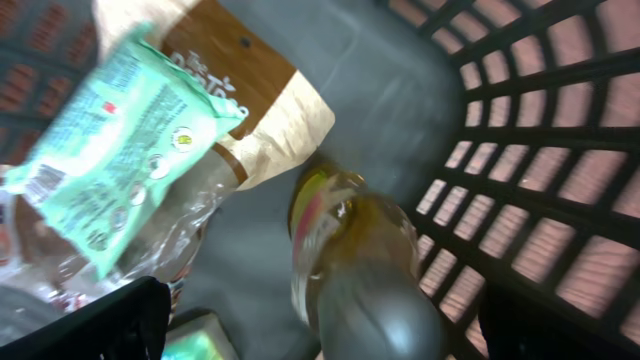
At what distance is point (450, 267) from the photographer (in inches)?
6.75

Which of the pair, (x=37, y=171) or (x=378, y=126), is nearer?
(x=37, y=171)

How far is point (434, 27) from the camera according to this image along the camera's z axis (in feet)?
0.666

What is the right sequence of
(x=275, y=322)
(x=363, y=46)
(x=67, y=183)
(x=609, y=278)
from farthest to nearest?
(x=275, y=322)
(x=363, y=46)
(x=67, y=183)
(x=609, y=278)

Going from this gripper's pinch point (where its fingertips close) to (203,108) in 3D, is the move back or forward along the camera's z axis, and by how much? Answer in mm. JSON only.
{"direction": "forward", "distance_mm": 67}

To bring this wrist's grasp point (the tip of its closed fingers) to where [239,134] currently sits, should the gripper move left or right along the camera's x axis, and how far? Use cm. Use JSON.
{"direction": "left", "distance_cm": 4.5}

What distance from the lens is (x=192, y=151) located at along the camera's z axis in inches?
6.42

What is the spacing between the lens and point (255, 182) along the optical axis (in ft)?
0.678

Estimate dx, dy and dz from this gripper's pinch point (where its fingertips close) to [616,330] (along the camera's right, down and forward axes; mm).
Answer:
(92, 12, 4)

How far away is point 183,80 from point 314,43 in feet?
0.318

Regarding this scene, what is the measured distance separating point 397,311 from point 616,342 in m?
0.075

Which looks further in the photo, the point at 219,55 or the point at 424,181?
the point at 424,181

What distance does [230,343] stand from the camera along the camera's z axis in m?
0.243

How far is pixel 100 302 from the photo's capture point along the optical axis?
7.4cm

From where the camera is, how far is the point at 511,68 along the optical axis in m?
0.179

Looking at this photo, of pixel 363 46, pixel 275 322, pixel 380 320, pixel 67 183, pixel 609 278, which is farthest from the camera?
pixel 275 322

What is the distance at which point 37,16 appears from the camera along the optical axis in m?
0.156

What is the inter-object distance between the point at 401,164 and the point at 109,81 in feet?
0.616

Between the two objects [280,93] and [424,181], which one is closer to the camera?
[280,93]

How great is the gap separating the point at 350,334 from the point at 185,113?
131 millimetres

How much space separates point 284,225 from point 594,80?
0.628ft

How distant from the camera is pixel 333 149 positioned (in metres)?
0.234

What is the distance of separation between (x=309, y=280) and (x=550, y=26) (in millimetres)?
157

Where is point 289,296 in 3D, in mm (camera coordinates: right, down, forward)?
(-24, 88, 247)

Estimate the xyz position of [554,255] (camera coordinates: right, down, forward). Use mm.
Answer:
(92, 30, 127)

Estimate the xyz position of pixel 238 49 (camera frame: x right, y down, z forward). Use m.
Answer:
(-0.049, -0.077, 0.191)

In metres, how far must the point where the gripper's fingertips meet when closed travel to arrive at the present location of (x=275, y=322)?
0.174
